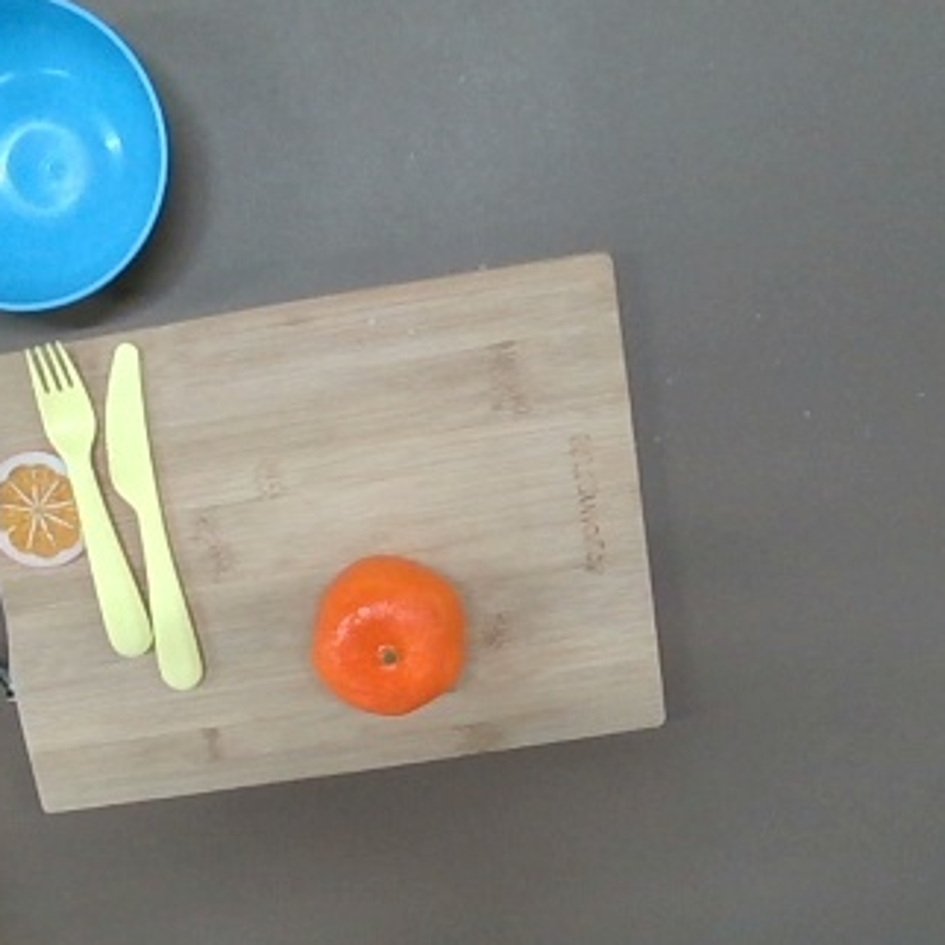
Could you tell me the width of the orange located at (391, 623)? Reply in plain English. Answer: Maybe 68 mm.
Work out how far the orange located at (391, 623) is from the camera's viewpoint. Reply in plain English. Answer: About 510 mm from the camera.
